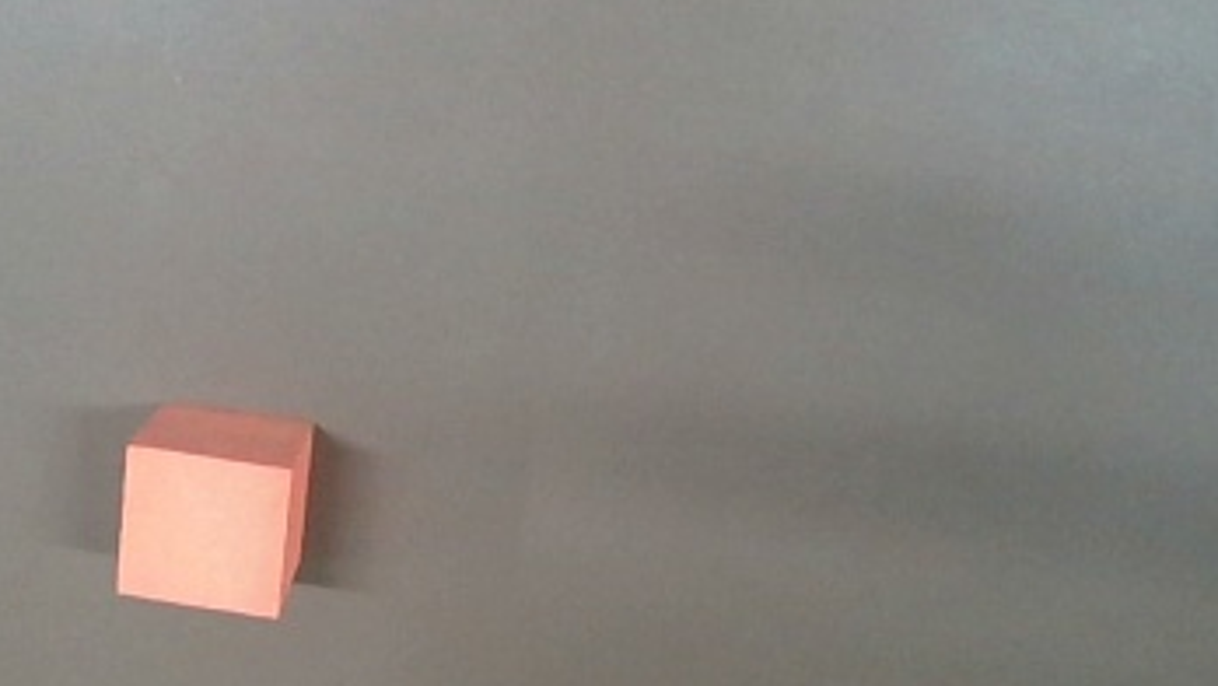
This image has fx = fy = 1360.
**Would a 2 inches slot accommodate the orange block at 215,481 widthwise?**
nope

